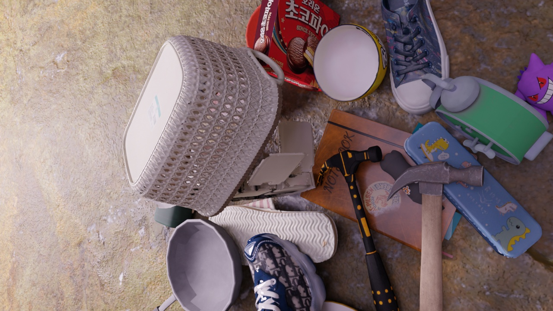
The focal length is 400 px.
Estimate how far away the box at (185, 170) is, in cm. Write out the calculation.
Edge pixels: (135, 183), (234, 183)
Actual size across the view: about 17.9 cm
Size in pixels = 234 - 135 = 99 px
Distance = focal length * actual size / size in pixels = 400 * 17.9 / 99 = 72.3 cm
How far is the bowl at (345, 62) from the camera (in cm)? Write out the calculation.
Edge pixels: (350, 23), (350, 101)
Actual size across the view: about 12.3 cm
Size in pixels = 101 - 23 = 78 px
Distance = focal length * actual size / size in pixels = 400 * 12.3 / 78 = 63.1 cm
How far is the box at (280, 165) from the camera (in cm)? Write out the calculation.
Edge pixels: (241, 187), (315, 187)
Actual size across the view: about 11.5 cm
Size in pixels = 315 - 241 = 74 px
Distance = focal length * actual size / size in pixels = 400 * 11.5 / 74 = 62.2 cm
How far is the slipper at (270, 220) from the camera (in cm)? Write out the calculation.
Edge pixels: (208, 219), (337, 236)
Actual size across the view: about 22.5 cm
Size in pixels = sqrt((337 - 208)^2 + (236 - 219)^2) = 130 px
Distance = focal length * actual size / size in pixels = 400 * 22.5 / 130 = 69.2 cm
